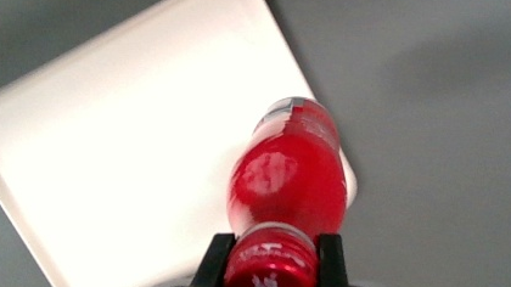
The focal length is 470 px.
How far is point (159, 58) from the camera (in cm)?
45.9
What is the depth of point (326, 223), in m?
0.166
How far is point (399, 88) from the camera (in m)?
0.443
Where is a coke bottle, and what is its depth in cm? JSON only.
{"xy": [287, 183], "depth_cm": 16.9}
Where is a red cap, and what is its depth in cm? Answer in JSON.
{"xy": [271, 277], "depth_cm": 12.1}
